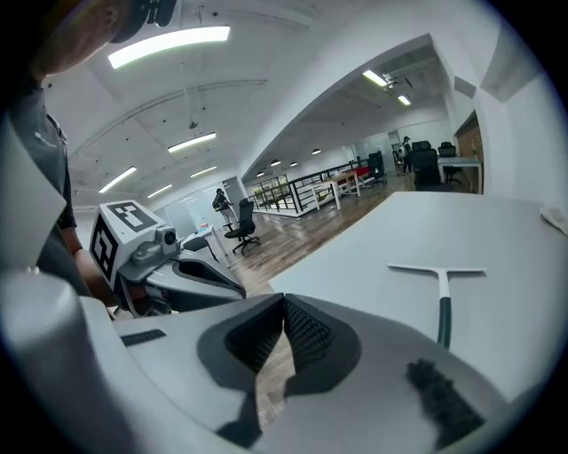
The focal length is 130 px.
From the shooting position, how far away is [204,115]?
2.578 m

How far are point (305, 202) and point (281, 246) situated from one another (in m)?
2.158

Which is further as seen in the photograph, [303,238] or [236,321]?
[303,238]

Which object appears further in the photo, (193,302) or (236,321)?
(193,302)

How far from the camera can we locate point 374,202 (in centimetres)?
273.8

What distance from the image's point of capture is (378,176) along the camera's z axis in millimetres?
3679

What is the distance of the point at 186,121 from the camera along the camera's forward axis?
2460 mm

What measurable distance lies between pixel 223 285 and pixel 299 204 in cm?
369.3

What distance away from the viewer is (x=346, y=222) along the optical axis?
237.5cm

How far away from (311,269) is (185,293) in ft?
1.137

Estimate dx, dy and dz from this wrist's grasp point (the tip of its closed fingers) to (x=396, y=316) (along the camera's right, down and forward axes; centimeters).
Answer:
(20.2, 10.4, 6.5)

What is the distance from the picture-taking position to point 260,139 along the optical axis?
3439mm

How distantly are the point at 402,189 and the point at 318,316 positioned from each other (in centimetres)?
426.2

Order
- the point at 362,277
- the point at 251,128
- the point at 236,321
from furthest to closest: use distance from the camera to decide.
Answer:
the point at 251,128 > the point at 362,277 > the point at 236,321

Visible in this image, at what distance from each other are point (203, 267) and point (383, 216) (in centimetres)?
66.7

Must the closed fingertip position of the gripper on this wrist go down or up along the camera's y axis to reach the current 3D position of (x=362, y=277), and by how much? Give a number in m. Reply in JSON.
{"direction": "down", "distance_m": 0.068}

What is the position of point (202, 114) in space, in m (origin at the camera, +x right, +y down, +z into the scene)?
(-2.154, -2.921, 2.513)

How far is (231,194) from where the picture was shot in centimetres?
505.4

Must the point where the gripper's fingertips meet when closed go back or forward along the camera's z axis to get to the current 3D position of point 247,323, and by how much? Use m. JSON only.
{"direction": "back", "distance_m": 0.040}

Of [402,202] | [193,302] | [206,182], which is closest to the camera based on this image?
[193,302]

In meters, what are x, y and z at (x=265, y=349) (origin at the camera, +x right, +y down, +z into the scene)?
(-0.015, 0.090, 0.078)

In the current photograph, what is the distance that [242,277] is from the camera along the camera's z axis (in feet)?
6.231

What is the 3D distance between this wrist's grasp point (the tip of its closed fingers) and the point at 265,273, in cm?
181.7

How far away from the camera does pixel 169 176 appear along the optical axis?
4.520 m

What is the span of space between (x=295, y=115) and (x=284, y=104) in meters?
0.470

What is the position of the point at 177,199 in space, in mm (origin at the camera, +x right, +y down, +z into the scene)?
(-4603, -1223, 4734)
